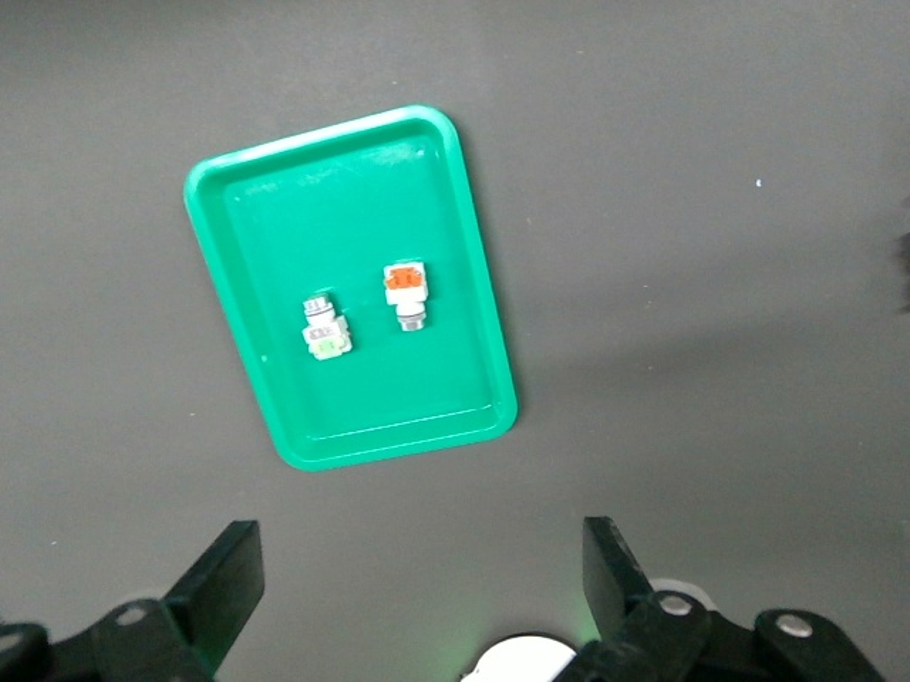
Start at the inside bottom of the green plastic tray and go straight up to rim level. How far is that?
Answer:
2.9 cm
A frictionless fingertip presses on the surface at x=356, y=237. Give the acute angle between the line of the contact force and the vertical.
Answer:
0 deg
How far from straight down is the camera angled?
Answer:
18 deg
